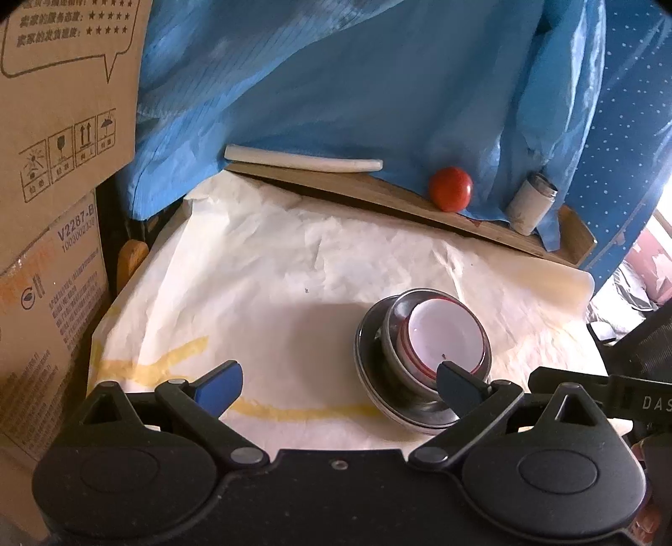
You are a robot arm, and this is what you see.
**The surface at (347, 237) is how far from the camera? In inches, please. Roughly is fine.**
18

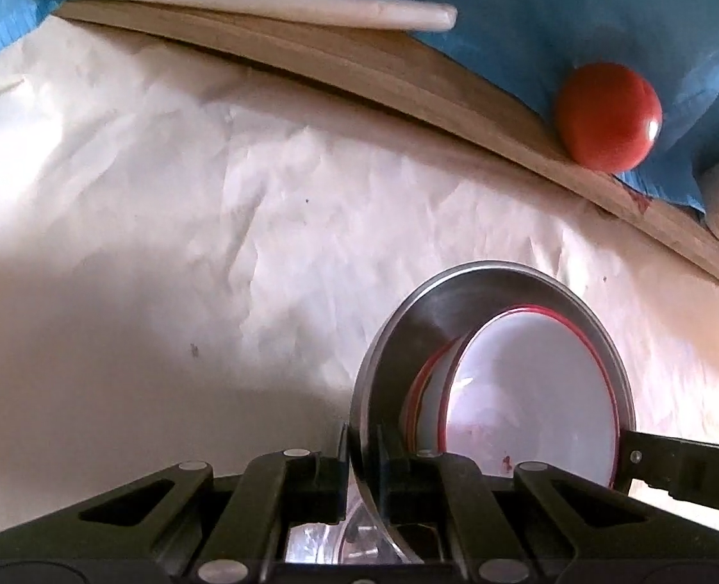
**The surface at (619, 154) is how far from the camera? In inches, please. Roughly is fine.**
10

